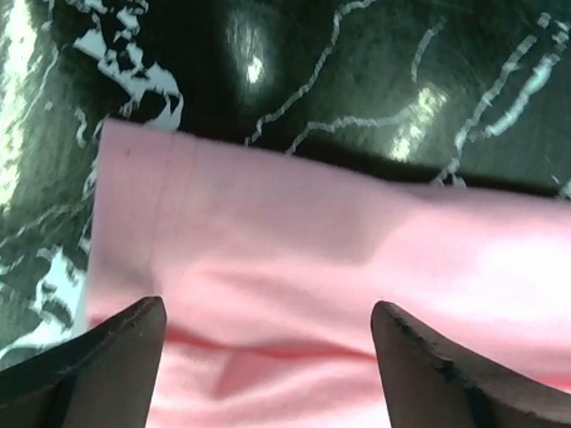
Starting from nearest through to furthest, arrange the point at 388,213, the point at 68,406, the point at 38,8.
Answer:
the point at 68,406 → the point at 38,8 → the point at 388,213

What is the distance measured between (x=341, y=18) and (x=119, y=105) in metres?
0.06

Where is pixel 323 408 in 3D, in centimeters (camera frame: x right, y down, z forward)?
(1.5, 7.6, 18.6)

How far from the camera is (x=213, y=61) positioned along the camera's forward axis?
0.13 m

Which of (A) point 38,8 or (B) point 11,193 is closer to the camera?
(A) point 38,8

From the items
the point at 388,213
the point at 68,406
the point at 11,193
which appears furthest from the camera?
the point at 388,213

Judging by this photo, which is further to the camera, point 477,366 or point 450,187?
point 450,187

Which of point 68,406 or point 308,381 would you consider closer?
point 68,406

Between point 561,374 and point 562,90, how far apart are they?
0.14m

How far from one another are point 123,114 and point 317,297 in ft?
0.28

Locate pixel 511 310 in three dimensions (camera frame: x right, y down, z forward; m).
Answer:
(0.090, 0.039, 0.194)

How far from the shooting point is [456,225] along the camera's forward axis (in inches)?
6.54

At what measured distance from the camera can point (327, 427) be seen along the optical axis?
0.20 metres

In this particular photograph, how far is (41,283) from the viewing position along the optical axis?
0.493 feet

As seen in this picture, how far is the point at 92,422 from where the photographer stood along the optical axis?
0.295 feet

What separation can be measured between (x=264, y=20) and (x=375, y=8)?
0.093 ft

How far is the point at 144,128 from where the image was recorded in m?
0.13

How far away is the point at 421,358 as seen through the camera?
10.3cm

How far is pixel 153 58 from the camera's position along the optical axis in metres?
0.12

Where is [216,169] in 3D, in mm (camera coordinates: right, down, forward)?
(-20, -12, 139)

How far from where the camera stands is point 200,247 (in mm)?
147

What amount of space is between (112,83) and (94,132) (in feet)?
0.05

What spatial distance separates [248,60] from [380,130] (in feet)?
0.15
